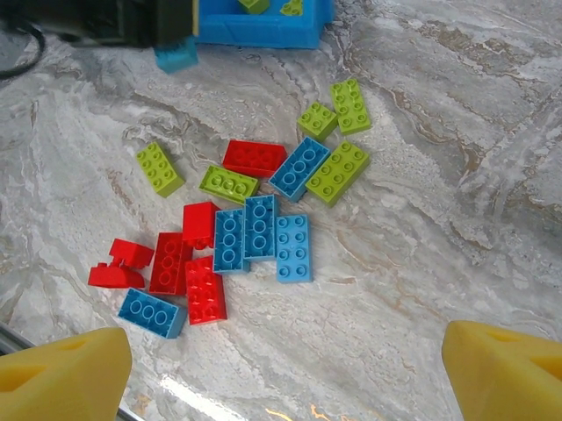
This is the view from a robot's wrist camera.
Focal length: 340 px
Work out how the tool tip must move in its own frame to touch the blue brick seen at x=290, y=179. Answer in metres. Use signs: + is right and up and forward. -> (0.008, -0.051, 0.269)
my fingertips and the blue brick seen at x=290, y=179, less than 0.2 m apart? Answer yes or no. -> no
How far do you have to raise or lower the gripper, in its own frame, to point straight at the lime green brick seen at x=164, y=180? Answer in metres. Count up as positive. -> -0.064
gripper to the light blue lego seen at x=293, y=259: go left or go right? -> right
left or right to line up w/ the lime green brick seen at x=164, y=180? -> left
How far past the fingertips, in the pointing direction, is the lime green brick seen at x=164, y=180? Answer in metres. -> 0.301
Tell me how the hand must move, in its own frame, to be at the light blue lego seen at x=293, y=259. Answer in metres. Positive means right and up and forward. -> (0.011, -0.107, 0.204)
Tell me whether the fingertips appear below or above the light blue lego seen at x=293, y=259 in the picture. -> below
